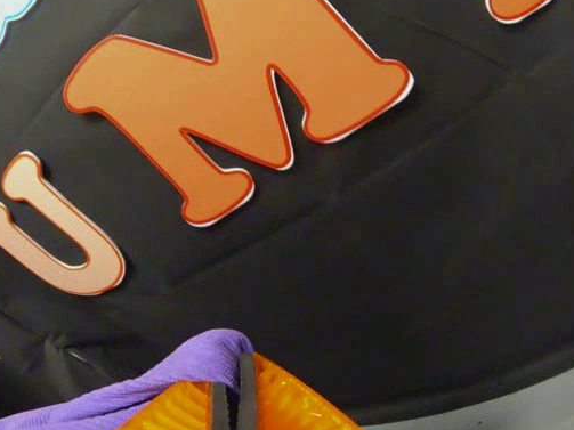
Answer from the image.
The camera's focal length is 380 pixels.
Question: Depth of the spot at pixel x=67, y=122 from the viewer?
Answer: 42.4 cm

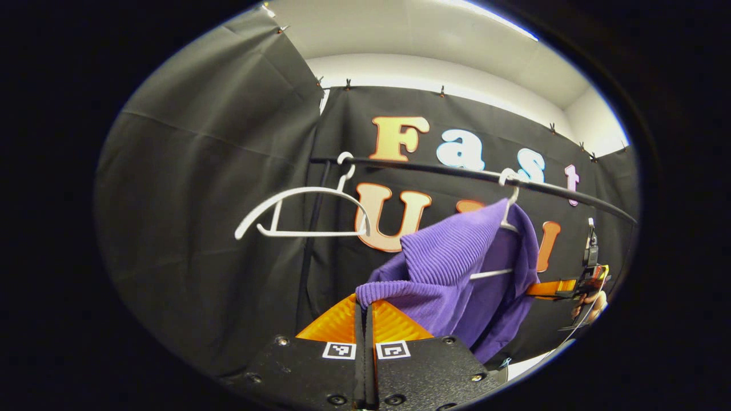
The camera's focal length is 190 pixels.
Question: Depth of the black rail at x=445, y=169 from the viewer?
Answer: 27.1 cm

